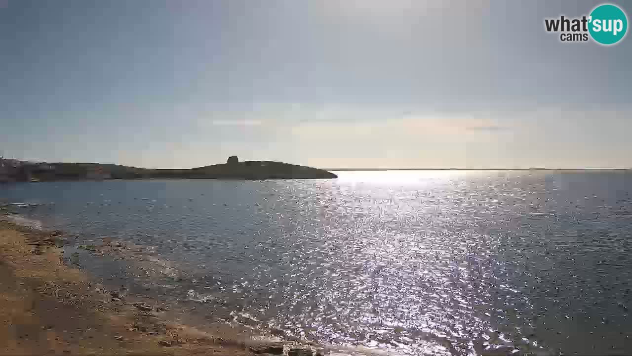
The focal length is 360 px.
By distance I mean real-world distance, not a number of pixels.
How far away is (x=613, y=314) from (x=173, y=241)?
128ft

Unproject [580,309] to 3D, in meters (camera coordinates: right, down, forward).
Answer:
(14.90, 7.39, 20.16)

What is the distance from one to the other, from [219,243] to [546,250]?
3427cm

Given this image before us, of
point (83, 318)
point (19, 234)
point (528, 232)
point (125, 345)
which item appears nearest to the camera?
point (125, 345)

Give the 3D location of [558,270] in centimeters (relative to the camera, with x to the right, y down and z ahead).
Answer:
(1936, 736, 2859)

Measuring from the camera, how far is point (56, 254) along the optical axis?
31.6 m

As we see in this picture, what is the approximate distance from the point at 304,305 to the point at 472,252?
861 inches

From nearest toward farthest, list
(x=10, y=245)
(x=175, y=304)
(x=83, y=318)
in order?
(x=83, y=318), (x=175, y=304), (x=10, y=245)

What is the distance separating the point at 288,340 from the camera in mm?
16234

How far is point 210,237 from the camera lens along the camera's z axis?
43.4 meters

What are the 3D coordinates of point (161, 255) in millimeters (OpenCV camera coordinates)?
(-14568, 7296, 33781)

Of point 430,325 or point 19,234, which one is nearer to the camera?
point 430,325

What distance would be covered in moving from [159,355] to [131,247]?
26636 millimetres

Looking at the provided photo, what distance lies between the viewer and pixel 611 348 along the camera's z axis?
15.7 meters

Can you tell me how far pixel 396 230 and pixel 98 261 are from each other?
3700 centimetres

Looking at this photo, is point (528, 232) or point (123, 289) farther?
point (528, 232)

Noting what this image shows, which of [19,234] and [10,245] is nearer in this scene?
[10,245]

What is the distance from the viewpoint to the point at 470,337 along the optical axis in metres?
16.6

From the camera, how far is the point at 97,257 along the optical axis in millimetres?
32250

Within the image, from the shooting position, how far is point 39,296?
19.5 meters

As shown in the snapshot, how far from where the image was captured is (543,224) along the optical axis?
54.7 metres

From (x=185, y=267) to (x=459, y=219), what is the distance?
1973 inches

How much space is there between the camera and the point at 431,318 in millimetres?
18703
